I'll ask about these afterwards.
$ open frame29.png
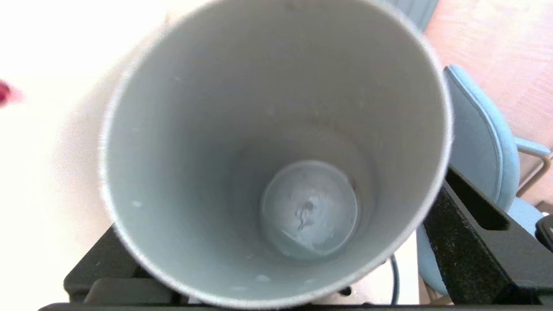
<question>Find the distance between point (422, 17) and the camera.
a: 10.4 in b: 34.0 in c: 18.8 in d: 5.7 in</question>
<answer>b</answer>
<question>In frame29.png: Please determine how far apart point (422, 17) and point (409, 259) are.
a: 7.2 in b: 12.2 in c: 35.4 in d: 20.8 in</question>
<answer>c</answer>
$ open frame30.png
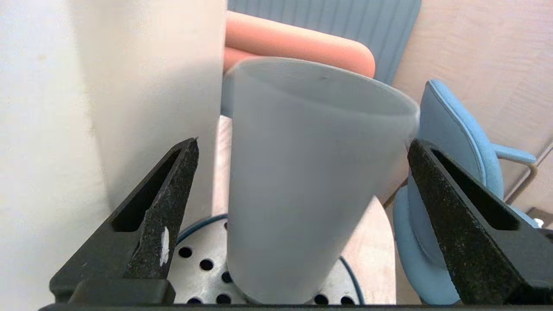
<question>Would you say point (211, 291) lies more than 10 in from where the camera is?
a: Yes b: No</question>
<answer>b</answer>
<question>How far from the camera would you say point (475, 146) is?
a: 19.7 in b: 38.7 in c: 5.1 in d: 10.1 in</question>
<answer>a</answer>
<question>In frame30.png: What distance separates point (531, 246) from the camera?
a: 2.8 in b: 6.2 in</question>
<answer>a</answer>
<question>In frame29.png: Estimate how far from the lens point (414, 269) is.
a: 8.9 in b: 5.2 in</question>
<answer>a</answer>
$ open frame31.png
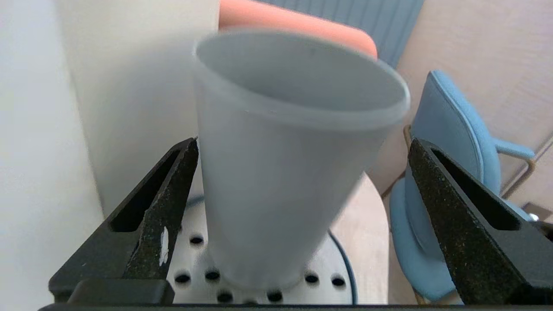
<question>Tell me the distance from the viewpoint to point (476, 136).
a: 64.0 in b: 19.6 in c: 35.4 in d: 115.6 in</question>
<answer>b</answer>
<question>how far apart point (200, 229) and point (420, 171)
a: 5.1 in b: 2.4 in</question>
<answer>a</answer>
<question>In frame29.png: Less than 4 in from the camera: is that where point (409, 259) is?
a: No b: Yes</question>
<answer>a</answer>
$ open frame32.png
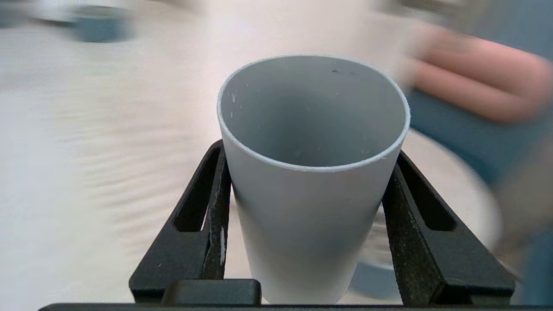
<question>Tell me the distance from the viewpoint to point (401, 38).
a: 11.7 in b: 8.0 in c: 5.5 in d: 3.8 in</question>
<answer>b</answer>
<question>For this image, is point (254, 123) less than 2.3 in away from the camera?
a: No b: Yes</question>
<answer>a</answer>
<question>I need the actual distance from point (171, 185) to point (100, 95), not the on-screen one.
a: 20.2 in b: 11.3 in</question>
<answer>b</answer>
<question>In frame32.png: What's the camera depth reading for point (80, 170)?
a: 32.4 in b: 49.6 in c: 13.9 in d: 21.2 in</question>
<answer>c</answer>
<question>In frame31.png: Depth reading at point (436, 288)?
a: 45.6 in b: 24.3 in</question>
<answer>b</answer>
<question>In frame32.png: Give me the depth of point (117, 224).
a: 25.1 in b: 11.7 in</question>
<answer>b</answer>
